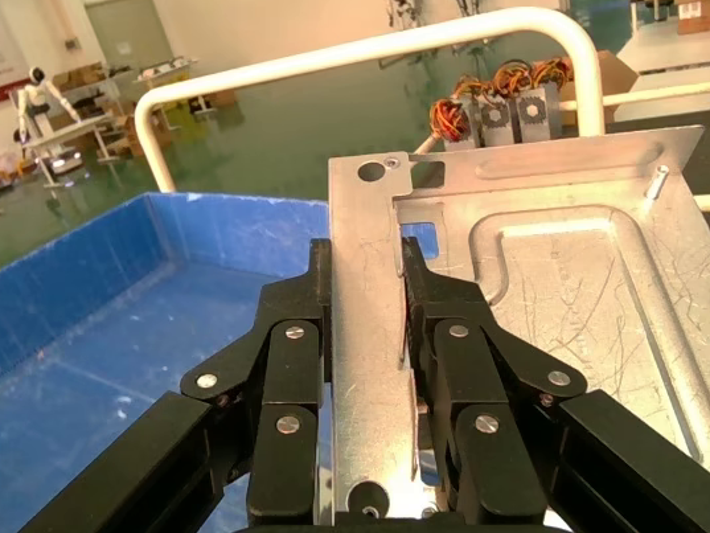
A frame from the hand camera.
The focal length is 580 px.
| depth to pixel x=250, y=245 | 62.4 cm |
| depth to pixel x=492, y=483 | 8.4 cm |
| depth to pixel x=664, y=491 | 8.3 cm |
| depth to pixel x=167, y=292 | 61.3 cm |
